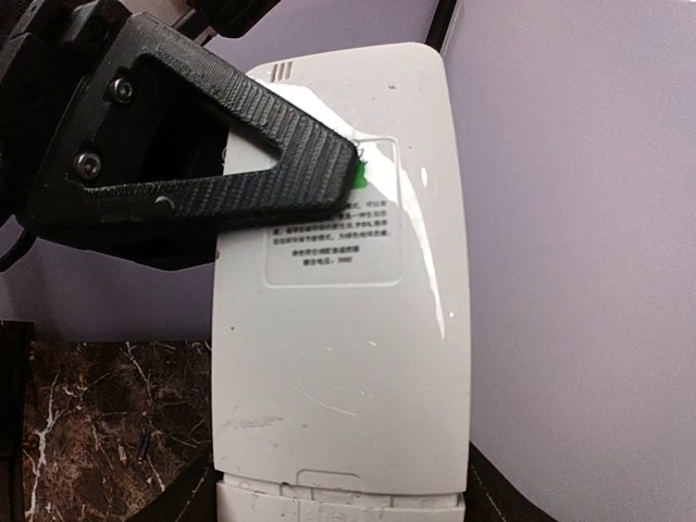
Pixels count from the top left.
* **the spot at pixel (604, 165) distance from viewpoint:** 0.484 meters
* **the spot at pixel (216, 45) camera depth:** 0.532 meters
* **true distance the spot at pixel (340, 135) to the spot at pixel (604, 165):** 0.609 meters
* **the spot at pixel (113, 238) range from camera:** 0.082 meters
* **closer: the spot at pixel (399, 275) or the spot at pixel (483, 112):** the spot at pixel (399, 275)
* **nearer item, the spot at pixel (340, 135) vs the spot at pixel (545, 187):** the spot at pixel (340, 135)
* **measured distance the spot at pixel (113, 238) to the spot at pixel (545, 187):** 0.653 meters
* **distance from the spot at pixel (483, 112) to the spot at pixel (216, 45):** 0.518 meters
